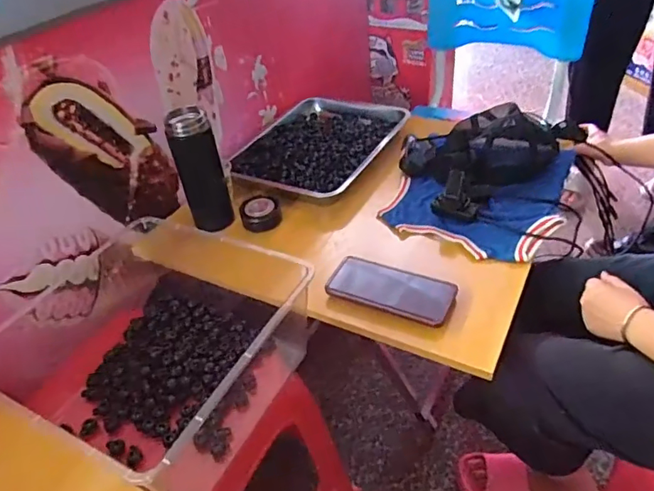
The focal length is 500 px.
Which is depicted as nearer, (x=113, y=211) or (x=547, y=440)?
(x=547, y=440)

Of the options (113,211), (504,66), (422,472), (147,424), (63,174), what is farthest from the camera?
(504,66)

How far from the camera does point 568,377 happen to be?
619mm

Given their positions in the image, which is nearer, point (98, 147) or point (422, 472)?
point (98, 147)

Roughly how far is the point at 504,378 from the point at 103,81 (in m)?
0.697

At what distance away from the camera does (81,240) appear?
0.762 metres

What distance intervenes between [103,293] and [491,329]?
608mm

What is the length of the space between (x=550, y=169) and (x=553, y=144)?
0.152ft

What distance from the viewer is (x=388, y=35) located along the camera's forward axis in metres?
1.432

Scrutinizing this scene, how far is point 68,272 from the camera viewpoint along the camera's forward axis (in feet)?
2.466

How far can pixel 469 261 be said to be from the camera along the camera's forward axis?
2.414 ft

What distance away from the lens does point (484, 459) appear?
955 mm

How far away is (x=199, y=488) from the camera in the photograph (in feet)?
1.804

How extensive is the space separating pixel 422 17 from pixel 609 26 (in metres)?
0.529

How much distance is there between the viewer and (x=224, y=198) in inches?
32.97

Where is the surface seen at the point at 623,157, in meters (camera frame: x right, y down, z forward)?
(0.587, -0.173, 0.987)

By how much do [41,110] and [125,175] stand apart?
0.162 meters

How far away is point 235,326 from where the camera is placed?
70.7cm

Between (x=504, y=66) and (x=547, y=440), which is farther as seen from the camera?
(x=504, y=66)

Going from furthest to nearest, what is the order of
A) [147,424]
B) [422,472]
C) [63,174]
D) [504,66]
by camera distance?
[504,66]
[422,472]
[63,174]
[147,424]

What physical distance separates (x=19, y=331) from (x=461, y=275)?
622 millimetres

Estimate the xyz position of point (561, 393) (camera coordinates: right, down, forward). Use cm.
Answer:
(28.8, 18.1, 61.2)

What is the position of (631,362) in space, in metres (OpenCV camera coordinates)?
(0.380, 0.146, 0.622)
